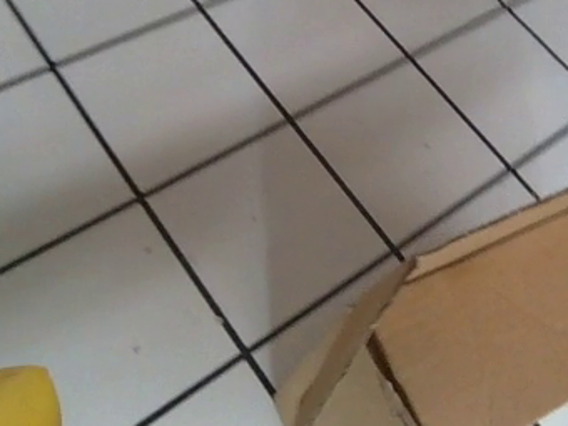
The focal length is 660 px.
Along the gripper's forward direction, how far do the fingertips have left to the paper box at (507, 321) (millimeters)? about 85 millimeters
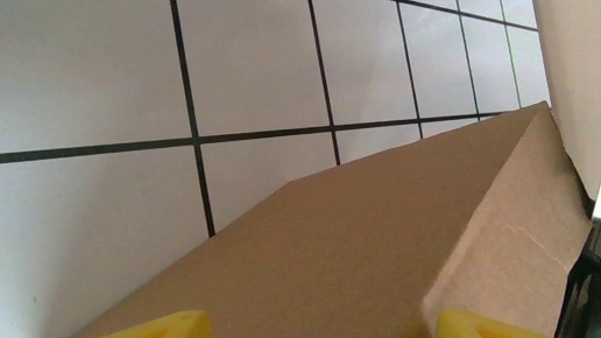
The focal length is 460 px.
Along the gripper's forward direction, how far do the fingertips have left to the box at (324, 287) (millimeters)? about 29 millimeters
